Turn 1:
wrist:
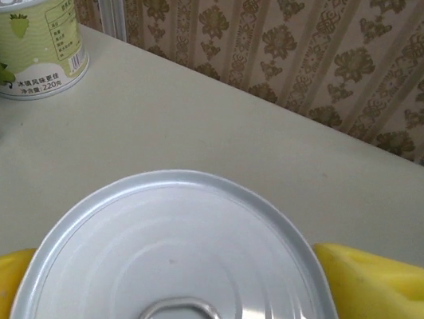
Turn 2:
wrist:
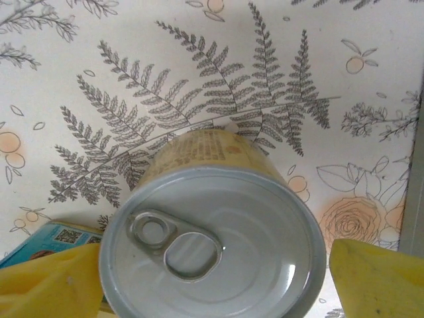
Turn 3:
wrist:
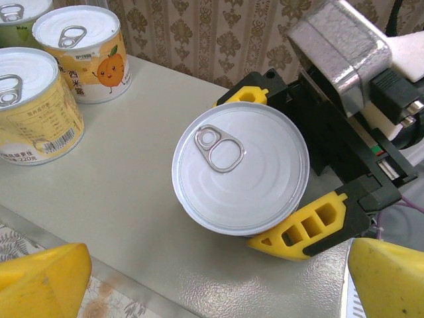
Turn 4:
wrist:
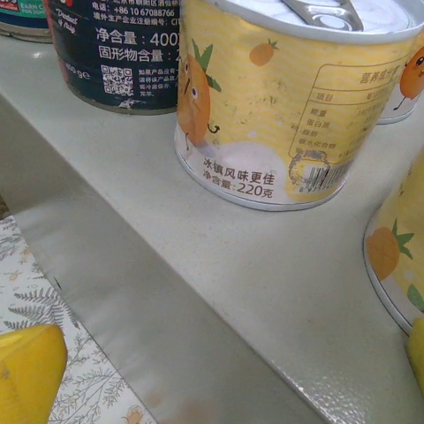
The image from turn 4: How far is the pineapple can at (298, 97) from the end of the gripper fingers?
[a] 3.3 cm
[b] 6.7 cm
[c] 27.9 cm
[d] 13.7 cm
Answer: [b]
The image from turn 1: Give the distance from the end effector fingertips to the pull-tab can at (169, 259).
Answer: 1.8 cm
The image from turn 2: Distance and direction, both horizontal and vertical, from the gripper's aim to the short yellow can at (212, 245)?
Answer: left 0.2 cm, up 1.0 cm
